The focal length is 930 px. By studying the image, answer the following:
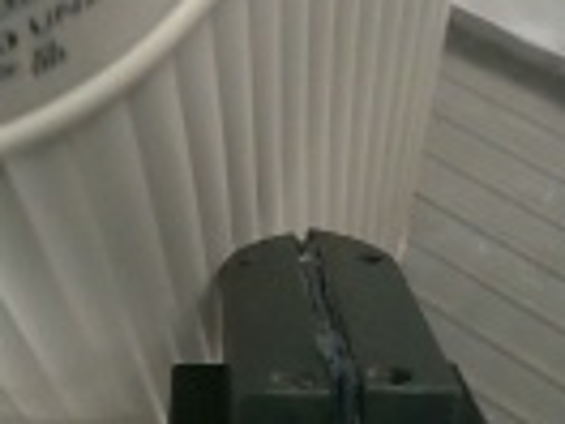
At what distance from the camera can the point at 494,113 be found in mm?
207

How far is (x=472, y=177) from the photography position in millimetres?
198

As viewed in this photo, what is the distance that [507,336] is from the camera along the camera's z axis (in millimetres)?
179

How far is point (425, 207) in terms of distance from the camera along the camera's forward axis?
19.4cm

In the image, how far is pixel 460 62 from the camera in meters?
0.214
